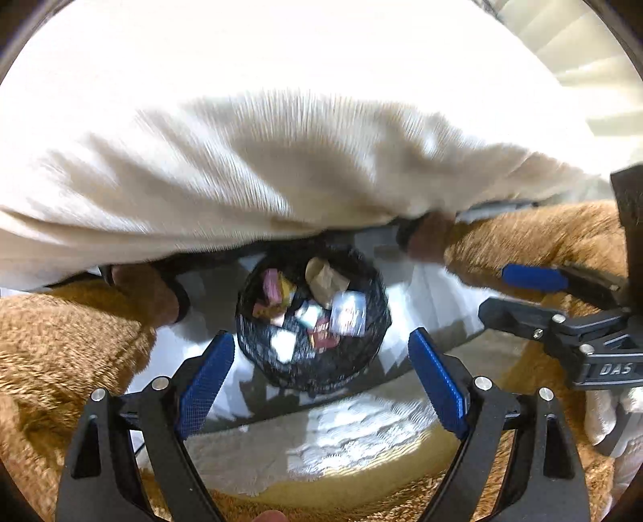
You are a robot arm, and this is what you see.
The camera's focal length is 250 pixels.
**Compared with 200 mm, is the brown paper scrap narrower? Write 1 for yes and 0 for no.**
1

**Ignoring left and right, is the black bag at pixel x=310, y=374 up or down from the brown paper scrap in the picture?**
down

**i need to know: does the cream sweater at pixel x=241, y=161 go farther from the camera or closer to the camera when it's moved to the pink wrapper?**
farther

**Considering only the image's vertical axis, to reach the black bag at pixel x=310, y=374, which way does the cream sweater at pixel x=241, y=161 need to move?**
down

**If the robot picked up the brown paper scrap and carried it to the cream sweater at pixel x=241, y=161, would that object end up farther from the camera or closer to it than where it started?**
closer

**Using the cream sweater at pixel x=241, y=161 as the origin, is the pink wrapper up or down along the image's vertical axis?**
down

